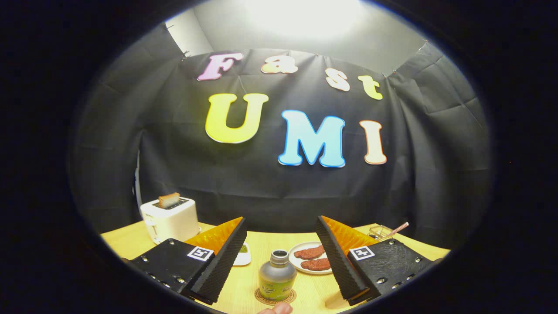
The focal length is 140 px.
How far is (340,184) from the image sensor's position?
2.054ft

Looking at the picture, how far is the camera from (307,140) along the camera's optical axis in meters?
0.63

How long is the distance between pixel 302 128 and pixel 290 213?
43.9cm

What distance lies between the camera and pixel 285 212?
589 millimetres

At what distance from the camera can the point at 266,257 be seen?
332mm

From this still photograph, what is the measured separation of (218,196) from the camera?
1.871 feet

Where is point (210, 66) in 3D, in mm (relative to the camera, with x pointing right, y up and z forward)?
(-490, 745, 652)

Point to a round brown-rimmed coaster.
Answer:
[261, 298]

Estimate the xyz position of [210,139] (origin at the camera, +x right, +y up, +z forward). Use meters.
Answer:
(-0.332, 0.122, 0.588)

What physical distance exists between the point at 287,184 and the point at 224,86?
2.260 feet

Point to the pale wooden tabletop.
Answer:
[253, 279]

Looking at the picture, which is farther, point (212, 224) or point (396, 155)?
point (396, 155)

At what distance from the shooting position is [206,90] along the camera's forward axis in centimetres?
62.0

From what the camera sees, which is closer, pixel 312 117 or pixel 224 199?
pixel 224 199

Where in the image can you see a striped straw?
[400,228]

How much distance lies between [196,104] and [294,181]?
2.214 ft

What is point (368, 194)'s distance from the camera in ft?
2.10

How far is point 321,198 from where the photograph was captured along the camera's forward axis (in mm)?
609

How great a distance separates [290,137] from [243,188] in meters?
0.33

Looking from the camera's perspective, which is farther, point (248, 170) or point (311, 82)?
point (311, 82)
